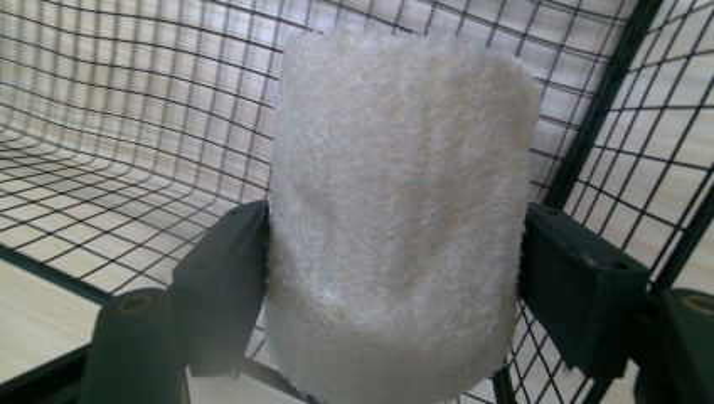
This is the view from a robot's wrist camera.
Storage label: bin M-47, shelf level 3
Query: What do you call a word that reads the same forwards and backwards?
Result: A palindrome
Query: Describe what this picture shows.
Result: A black gripper holds a pale, rough-textured, loofah-like object in front of a dark wire mesh basket on a light wood-look surface.
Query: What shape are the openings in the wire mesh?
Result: Roughly rectangular
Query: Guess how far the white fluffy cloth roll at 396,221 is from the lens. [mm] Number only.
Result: 67
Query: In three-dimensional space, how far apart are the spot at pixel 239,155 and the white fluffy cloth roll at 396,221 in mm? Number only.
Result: 135
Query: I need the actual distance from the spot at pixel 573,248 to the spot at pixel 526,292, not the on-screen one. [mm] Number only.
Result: 21
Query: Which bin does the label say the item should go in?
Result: M-47
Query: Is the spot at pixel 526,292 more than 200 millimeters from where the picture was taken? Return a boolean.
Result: False
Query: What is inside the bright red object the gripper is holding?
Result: The held object isn't red; it's off-white.
